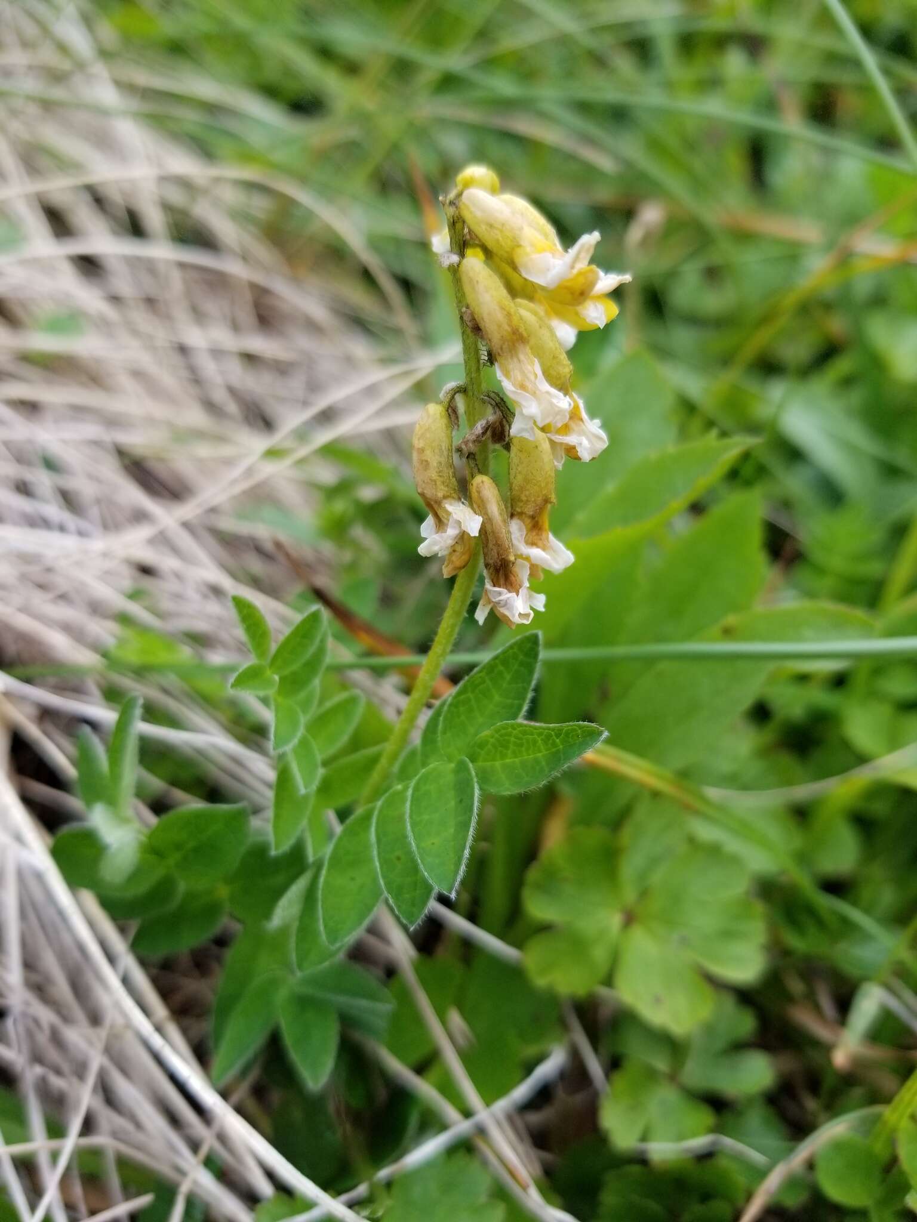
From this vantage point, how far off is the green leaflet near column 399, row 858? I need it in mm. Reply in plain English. That's 173 mm.
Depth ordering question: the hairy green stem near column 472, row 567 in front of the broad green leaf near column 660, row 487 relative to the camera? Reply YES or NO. YES
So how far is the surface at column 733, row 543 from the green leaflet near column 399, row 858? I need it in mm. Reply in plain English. Straight line: 96 mm.
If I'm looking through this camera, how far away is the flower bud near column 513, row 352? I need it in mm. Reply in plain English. The camera is 161 mm from the flower bud near column 513, row 352.
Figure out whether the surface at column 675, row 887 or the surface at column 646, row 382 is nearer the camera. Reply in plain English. The surface at column 675, row 887 sits closer.
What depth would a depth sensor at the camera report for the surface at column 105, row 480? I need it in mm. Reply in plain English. Approximately 277 mm.
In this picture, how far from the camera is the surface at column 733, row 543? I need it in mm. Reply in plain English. 243 mm from the camera.
